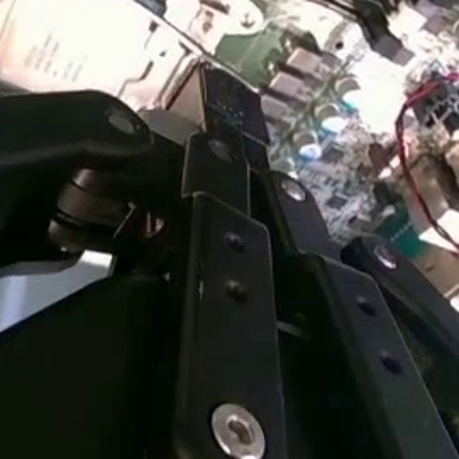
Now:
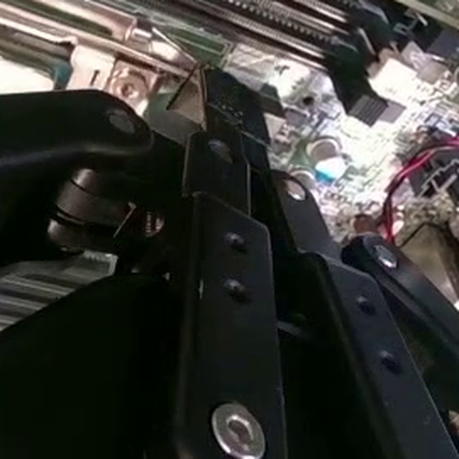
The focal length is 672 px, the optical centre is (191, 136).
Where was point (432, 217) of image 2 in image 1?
[431, 149]
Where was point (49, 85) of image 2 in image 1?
[146, 24]
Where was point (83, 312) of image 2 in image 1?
on the gripper
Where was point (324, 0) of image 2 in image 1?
out of view
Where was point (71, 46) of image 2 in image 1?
out of view
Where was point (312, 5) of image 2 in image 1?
out of view
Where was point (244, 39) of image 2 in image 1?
out of view
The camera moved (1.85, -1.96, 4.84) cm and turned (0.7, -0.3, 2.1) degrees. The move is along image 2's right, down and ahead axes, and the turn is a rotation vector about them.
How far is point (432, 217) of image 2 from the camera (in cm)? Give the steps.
Same point in image 1: (431, 149)
Lens distortion: small
With the camera's turn undone = (431, 149) rotated by (-0.7, 0.3, -2.1) degrees = (435, 148)
Parallax in y = 148 - 217 = -69 px
Pixels from centre = 148 - 136 = 12 px
Depth = (focal length * move down - pixels from centre * move ahead) / parallax = (672 * (-1.96) - 12 * 4.84) / (-69) = (-1317.12 - 58.08) / (-69) = -1375.2 / (-69) = 19.9 cm
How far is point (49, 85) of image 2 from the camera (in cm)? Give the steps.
Same point in image 1: (146, 24)
Lens distortion: small
With the camera's turn undone = (146, 24) rotated by (-0.7, 0.3, -2.1) degrees = (146, 34)
Parallax in x = 146 - 49 = 97 px
Pixels from centre = 146 - 191 = -45 px
Depth = (focal length * move right - pixels from centre * move ahead) / parallax = (672 * 1.85 - (-45) * 4.84) / 97 = (1243.2 - (-217.8)) / 97 = 1461 / 97 = 15.1 cm
